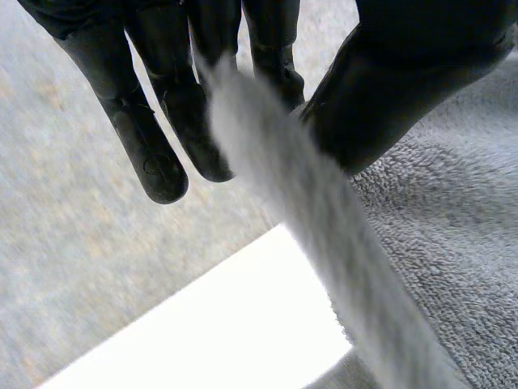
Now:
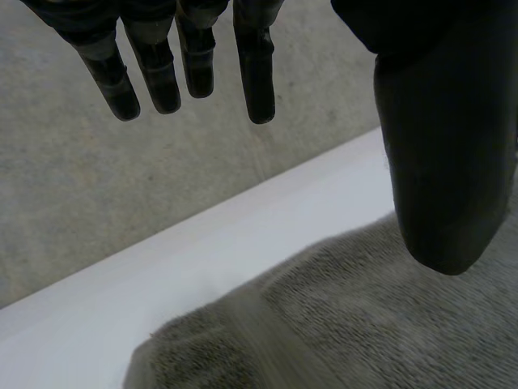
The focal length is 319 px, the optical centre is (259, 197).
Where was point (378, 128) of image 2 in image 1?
hidden
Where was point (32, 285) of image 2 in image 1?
[51, 368]
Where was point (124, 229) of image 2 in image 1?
[142, 295]
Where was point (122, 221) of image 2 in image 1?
[139, 287]
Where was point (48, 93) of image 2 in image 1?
[59, 169]
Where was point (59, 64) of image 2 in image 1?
[68, 139]
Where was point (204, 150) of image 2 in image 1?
[213, 205]
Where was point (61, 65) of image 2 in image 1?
[70, 140]
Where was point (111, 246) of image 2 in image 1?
[130, 315]
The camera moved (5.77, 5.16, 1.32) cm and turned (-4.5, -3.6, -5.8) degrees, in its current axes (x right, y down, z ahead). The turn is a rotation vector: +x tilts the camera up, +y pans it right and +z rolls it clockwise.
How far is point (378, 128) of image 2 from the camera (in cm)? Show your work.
In image 1: hidden, so can't triangulate
Depth ≈ 76.0 cm
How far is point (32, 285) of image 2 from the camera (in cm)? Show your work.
In image 1: (51, 368)
Lens distortion: small
Corrected for the turn = (51, 368) rotated by (4.5, 3.6, 5.8) degrees = (71, 312)
Parallax in x = 71 - 32 = 39 px
Pixels from centre = 71 - 259 = -188 px
Depth = (focal length · move right - pixels from centre · move ahead) / parallax = (319 · 5.77 - (-188) · 1.32) / 39 = (1840.63 - (-248.16)) / 39 = 2088.79 / 39 = 53.6 cm
